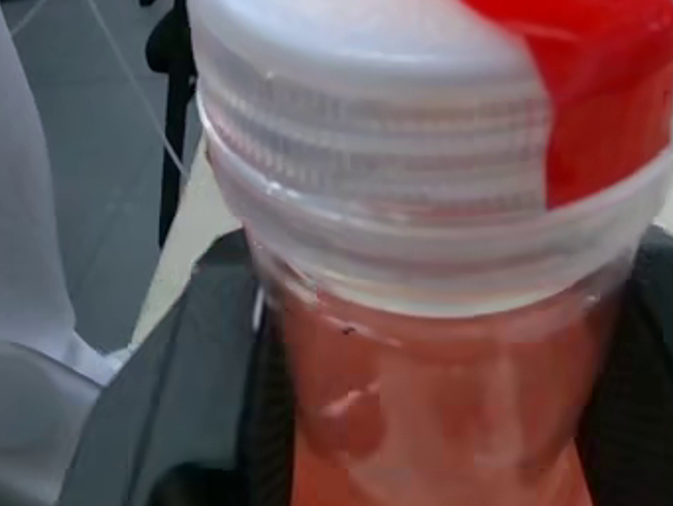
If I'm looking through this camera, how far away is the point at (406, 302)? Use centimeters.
The point at (406, 302) sits about 6.1 cm away.
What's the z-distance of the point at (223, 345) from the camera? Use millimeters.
Maybe 63 mm.
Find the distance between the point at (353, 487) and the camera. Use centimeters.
Around 8.0 cm.
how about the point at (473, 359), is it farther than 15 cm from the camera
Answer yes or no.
no
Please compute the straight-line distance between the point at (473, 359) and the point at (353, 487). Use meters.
It comes to 0.023 m.
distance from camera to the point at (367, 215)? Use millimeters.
Somewhere near 56 mm.
